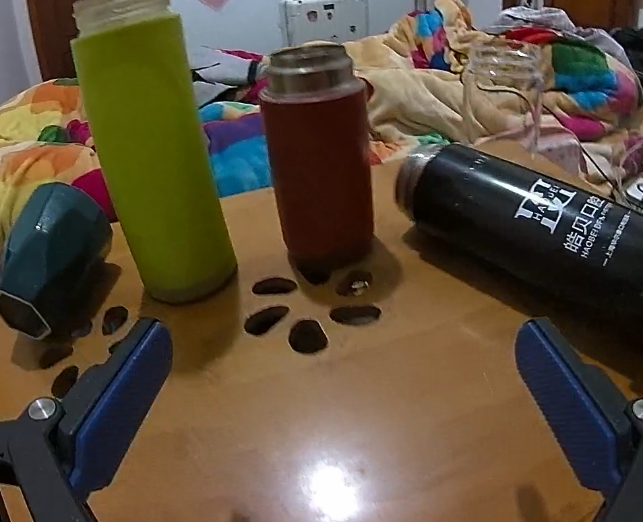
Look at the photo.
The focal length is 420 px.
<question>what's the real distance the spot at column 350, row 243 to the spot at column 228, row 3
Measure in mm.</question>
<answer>2066</answer>
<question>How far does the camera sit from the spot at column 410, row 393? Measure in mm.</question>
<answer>180</answer>
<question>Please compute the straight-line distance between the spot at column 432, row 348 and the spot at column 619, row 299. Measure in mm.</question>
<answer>96</answer>
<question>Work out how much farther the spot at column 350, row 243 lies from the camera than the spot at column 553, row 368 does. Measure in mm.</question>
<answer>168</answer>
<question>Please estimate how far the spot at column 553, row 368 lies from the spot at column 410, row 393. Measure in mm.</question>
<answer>101</answer>
